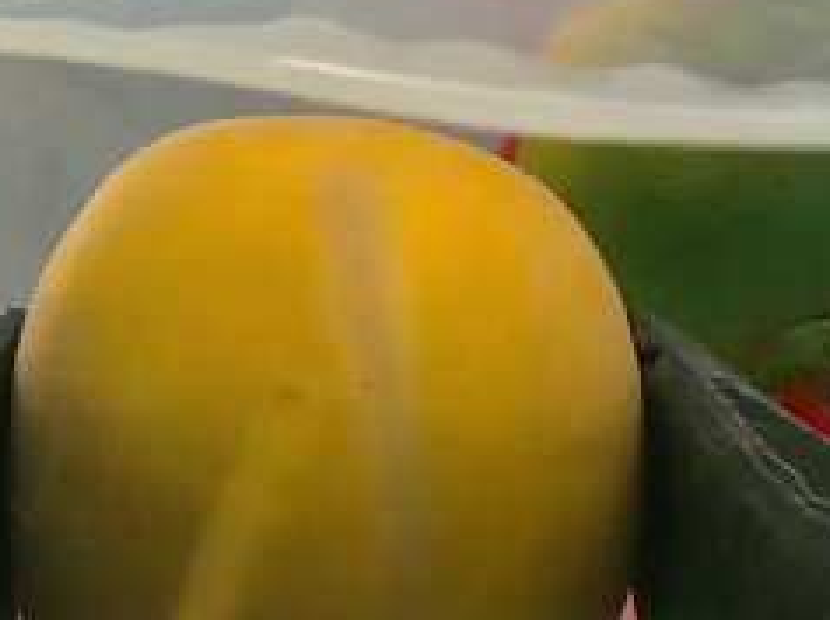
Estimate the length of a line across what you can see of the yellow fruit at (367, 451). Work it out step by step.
Actual size ~ 5.5 cm
Endpoints: (15, 451), (639, 451)
Size in the image = 639 - 15 = 624 px
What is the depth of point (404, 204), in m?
0.12
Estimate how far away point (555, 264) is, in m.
0.12
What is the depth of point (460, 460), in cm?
11.0
